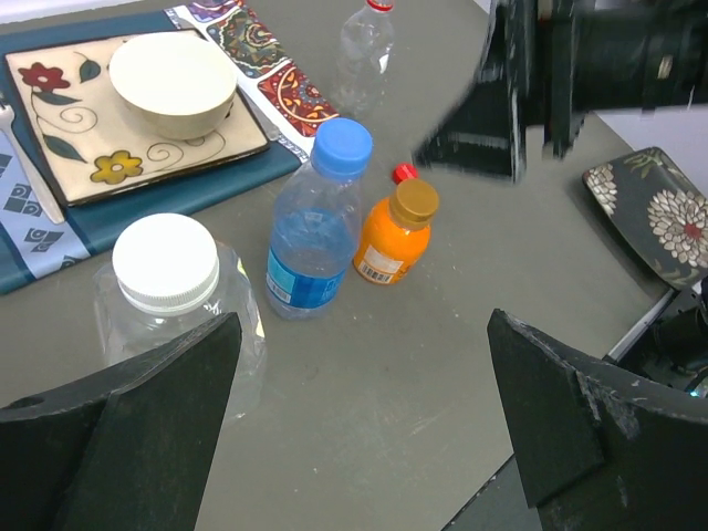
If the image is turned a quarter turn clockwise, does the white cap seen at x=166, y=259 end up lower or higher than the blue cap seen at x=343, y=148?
Higher.
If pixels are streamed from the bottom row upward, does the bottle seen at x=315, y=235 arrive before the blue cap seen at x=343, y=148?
Yes.
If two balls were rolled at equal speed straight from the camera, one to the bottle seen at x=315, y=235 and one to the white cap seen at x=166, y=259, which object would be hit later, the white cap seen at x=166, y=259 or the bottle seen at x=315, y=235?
The bottle.
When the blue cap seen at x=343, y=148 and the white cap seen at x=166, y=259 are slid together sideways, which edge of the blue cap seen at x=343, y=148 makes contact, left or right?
Left.
